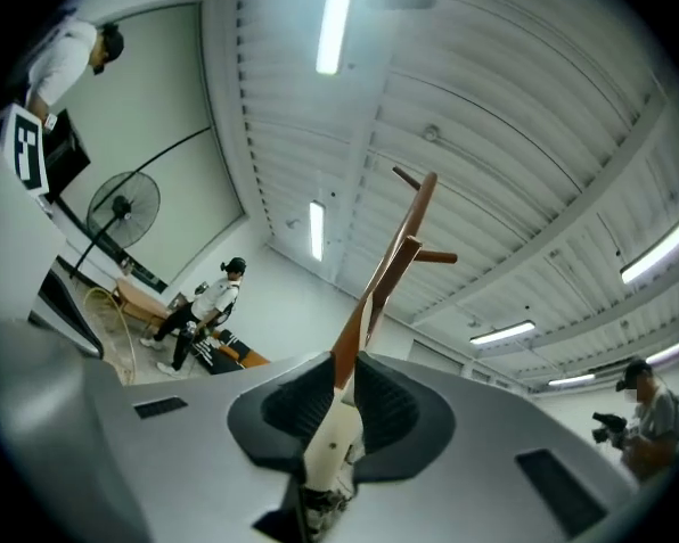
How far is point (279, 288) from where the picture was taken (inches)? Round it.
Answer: 195 in or so.
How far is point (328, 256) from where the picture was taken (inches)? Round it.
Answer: 174 in or so.
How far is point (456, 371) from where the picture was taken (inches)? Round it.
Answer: 180 in or so.
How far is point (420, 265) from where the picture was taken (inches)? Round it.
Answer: 121 in or so.
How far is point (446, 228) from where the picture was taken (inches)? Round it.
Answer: 88 in or so.
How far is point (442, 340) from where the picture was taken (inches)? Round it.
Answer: 178 in or so.
